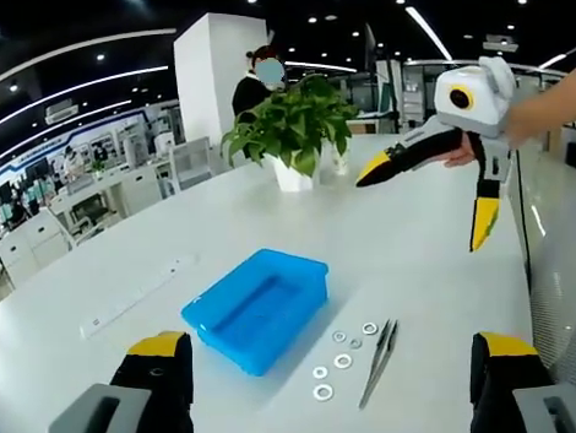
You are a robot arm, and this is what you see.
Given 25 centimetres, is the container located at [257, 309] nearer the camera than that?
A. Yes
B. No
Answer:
B. No
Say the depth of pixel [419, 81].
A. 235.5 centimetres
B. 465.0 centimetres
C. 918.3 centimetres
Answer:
B. 465.0 centimetres
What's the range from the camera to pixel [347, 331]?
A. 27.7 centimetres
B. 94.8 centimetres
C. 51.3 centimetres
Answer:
A. 27.7 centimetres
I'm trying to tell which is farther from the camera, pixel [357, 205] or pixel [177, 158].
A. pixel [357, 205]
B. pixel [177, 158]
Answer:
B. pixel [177, 158]
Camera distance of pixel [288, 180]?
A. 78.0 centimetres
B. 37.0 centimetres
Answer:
A. 78.0 centimetres
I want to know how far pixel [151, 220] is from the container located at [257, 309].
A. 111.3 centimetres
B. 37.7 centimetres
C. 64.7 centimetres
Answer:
C. 64.7 centimetres
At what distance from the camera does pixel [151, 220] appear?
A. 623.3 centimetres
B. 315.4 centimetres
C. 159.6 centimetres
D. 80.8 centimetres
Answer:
D. 80.8 centimetres
